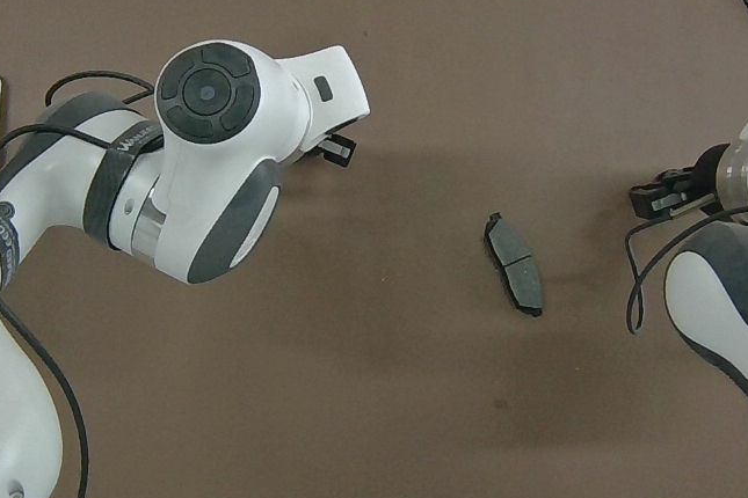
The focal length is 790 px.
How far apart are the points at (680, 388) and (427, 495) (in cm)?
29.4
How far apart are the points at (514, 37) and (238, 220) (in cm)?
46.3
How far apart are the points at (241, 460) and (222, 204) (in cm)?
39.6
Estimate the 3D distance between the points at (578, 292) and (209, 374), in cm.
40.8
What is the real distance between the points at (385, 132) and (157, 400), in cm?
38.1
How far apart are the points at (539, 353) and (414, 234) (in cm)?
18.5
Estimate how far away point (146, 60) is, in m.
0.895
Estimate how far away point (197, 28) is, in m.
0.899
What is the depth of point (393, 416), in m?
0.850
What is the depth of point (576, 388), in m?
0.854
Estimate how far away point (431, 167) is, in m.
0.884
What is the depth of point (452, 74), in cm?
89.5
